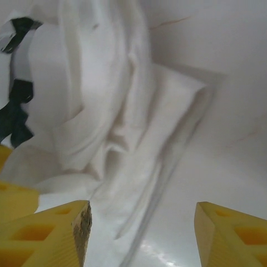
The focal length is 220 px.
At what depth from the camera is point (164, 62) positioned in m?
0.185

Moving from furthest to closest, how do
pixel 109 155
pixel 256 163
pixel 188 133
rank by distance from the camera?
pixel 109 155, pixel 188 133, pixel 256 163

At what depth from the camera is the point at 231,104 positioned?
14.9 cm

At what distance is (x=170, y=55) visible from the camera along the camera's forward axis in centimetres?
18.3

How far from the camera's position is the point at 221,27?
16.0 cm

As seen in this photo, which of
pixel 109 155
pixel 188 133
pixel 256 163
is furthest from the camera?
pixel 109 155

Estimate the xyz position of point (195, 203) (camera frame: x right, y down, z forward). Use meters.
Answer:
(0.044, 0.050, 0.154)

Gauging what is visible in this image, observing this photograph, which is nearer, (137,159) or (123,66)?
(123,66)

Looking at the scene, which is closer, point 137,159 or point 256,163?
point 256,163

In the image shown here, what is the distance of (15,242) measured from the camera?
2.42 inches

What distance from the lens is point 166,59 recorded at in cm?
18.4

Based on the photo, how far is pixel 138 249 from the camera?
176 millimetres

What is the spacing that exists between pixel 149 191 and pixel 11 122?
0.198m

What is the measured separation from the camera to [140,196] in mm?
178

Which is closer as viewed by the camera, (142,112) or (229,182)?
(229,182)

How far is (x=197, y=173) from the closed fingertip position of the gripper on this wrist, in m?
0.075

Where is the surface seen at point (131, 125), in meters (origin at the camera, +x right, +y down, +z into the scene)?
(-0.001, -0.006, 0.169)

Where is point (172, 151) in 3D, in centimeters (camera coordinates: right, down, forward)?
(3.1, 1.4, 17.0)

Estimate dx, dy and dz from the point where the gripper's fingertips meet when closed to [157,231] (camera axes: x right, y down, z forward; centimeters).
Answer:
(1.5, 4.3, 7.5)

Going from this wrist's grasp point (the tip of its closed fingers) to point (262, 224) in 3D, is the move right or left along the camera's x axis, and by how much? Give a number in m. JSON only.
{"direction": "right", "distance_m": 0.038}

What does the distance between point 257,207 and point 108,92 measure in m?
0.126

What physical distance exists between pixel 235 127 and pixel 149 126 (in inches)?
2.39

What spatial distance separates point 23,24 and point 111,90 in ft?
0.723

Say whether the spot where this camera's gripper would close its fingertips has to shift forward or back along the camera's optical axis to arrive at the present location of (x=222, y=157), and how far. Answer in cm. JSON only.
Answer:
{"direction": "forward", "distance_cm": 5.4}

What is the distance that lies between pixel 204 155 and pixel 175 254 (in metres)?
0.076

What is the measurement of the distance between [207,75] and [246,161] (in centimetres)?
6.7

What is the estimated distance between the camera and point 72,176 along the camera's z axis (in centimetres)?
18.3
